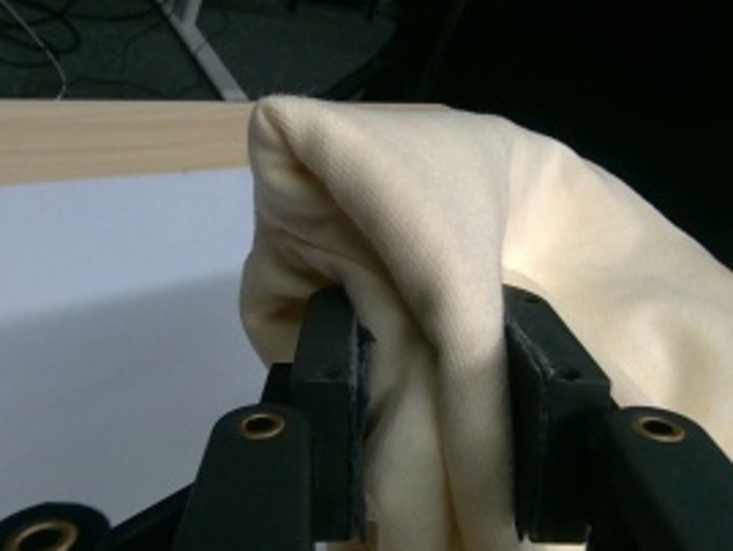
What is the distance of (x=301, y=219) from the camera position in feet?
0.33

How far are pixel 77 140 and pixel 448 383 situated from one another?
384mm

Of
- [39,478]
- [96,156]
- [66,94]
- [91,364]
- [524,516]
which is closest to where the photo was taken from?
[524,516]

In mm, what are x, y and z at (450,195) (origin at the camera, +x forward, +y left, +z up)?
(97, -14, 13)

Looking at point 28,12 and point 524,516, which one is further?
point 28,12

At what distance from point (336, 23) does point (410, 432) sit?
2.43m

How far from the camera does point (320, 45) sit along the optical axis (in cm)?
212.3

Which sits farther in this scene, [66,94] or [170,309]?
[66,94]

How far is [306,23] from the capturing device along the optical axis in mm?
2184

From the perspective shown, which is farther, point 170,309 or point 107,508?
point 170,309

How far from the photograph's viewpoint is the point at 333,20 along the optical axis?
2310mm

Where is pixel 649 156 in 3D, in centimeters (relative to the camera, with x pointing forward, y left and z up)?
(116.9, -56.1, 23.4)

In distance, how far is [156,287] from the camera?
1.069 feet

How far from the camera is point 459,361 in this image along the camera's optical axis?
0.283 ft

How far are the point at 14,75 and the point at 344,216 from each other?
1.54m

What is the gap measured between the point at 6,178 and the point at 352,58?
1976mm

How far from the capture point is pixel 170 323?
31.6cm

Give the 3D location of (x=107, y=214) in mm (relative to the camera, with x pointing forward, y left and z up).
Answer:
(343, 149, 35)

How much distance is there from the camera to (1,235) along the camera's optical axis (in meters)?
0.30

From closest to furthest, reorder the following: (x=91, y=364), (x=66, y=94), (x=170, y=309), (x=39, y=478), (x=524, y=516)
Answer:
(x=524, y=516)
(x=39, y=478)
(x=91, y=364)
(x=170, y=309)
(x=66, y=94)

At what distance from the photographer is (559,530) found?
78 mm

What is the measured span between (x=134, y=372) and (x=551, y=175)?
8.57 inches

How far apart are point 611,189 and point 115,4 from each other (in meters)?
1.86
